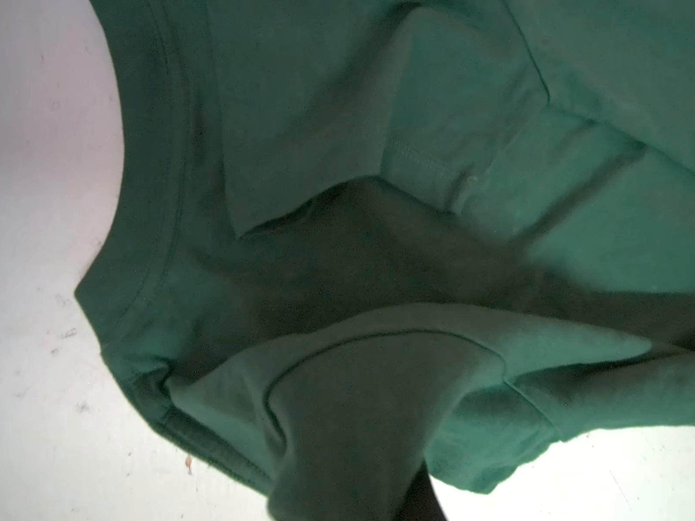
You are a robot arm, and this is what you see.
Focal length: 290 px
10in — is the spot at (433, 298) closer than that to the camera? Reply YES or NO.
YES.
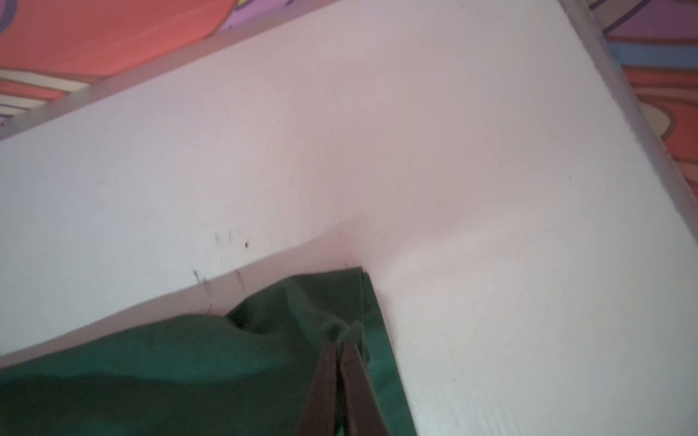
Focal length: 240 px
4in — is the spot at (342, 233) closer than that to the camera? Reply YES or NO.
NO.
